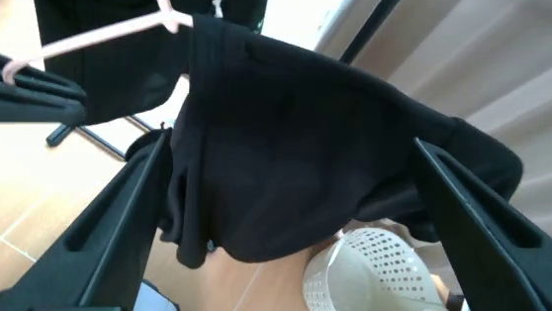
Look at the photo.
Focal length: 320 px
Operator: i need the depth for pixel (1,5)
Robot: I'd estimate 137.1 cm.
Operator: i need the depth for pixel (95,134)
Robot: I'd estimate 126.5 cm.
Operator: i need the depth for pixel (364,276)
Robot: I'd estimate 137.1 cm.
Operator: i need the depth for pixel (411,295)
Robot: I'd estimate 118.2 cm.
Operator: i need the depth for pixel (84,185)
Robot: I'd estimate 117.2 cm.
Operator: i need the depth for pixel (6,226)
Robot: I'd estimate 103.8 cm.
Operator: Please report the distance between the lens and pixel (464,63).
Robot: It's roughly 66.5 cm from the lens.
